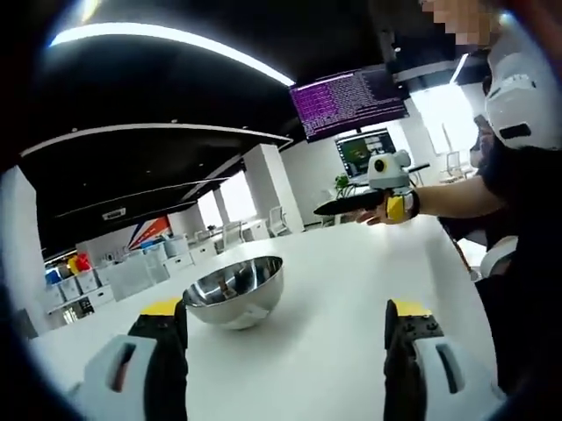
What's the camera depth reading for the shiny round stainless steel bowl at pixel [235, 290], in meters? 0.34 meters
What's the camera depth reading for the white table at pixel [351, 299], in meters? 0.27 meters
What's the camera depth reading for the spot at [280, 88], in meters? 2.69 meters
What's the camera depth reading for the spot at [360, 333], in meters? 0.19 meters
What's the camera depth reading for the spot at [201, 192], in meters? 6.07 meters
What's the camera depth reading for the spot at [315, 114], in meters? 0.87 meters
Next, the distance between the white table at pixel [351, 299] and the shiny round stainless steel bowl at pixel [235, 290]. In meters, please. 0.22 meters
